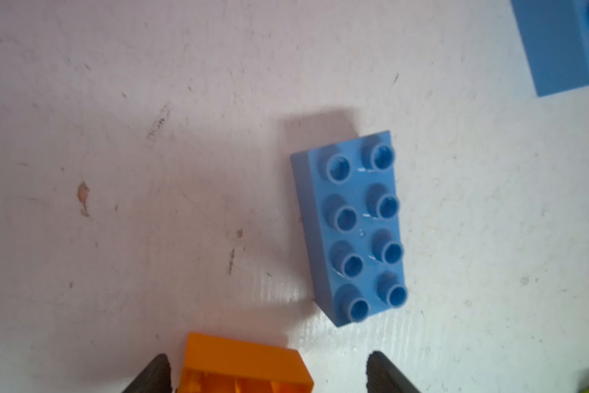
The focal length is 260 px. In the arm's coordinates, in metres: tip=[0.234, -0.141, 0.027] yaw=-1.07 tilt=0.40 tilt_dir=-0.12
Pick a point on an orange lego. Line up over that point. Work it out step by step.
Orange lego: at (246, 385)
Going straight down, the gripper lands at: (264, 369)
Gap right in the picture ≈ -0.007 m
Gap up in the picture ≈ -0.003 m
Picture right, in the arm's axes = (cos(yaw), sin(yaw)) = (cos(-1.07), sin(-1.07)) = (0.480, -0.877)
Picture up, in the arm's axes = (-sin(yaw), cos(yaw)) = (0.877, 0.480)
Move = gap right × picture right + gap up × picture up = -0.007 × (0.480, -0.877) + (-0.003) × (0.877, 0.480) = (-0.006, 0.005) m
New position = tip + move = (0.234, -0.141) + (-0.006, 0.005) = (0.228, -0.136) m
Length of the move = √((-0.006)² + 0.005²) = 0.008 m
Already lined up (within 0.02 m)? 0.008 < 0.02, so yes
